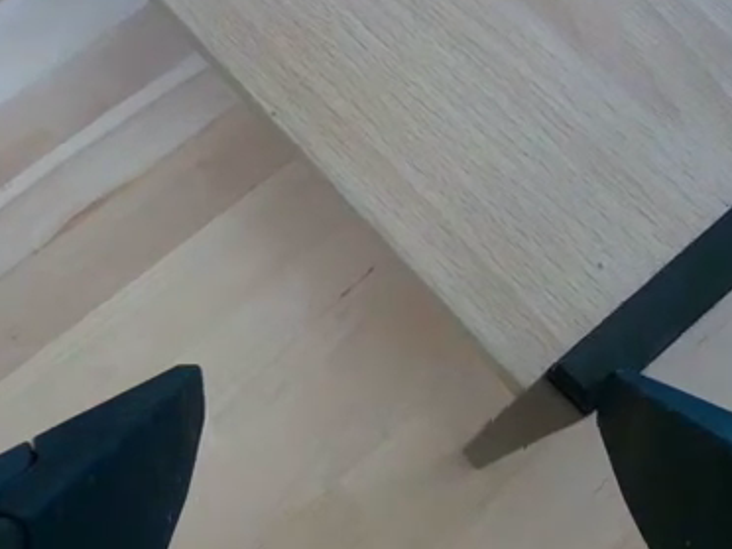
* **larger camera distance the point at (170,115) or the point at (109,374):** The point at (170,115).
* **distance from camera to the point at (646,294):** 4.8 inches.
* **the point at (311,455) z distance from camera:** 11.3 inches.
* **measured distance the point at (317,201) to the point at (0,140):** 7.2 inches.
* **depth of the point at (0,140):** 13.6 inches.
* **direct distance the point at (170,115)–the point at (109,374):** 5.7 inches.
